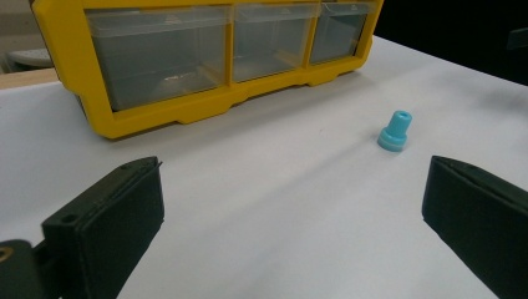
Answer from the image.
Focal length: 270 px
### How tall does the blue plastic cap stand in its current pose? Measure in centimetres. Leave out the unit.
3.6

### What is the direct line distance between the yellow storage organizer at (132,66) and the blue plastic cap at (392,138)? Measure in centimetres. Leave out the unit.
25.1

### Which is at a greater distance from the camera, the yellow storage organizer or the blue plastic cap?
blue plastic cap

